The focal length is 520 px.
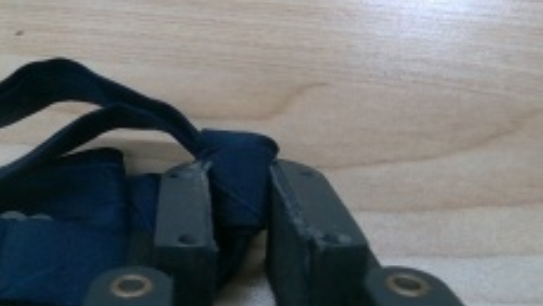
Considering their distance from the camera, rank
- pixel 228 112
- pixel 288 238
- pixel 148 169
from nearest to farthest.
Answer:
pixel 288 238, pixel 148 169, pixel 228 112

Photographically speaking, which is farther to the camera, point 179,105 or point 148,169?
point 179,105

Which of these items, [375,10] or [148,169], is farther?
[375,10]

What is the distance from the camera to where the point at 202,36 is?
148 mm

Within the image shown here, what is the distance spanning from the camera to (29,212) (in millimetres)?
98

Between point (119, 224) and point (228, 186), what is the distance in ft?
0.072

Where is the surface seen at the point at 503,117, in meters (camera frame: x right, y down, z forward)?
(0.053, -0.008, 0.129)

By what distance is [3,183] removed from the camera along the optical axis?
98 millimetres

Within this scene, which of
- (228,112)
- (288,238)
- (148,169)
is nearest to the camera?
(288,238)

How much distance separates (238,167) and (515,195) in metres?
0.062

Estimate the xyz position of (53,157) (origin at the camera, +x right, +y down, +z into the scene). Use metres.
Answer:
(-0.046, 0.001, 0.104)

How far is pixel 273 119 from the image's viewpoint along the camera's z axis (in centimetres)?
13.1

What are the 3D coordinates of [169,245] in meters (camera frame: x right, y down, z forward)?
(-0.014, 0.013, 0.071)

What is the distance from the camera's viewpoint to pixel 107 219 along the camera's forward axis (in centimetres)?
9.6

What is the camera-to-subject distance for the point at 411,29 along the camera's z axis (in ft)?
0.475

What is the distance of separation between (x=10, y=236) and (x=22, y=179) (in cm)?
1.5

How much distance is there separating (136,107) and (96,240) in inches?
1.13

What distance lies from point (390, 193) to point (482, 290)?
27 mm

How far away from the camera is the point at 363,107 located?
0.433 ft

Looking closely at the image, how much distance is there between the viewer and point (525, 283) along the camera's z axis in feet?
0.355

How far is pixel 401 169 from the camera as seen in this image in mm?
122

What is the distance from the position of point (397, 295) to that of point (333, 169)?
0.185 ft

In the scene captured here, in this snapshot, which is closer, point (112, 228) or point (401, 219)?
point (112, 228)
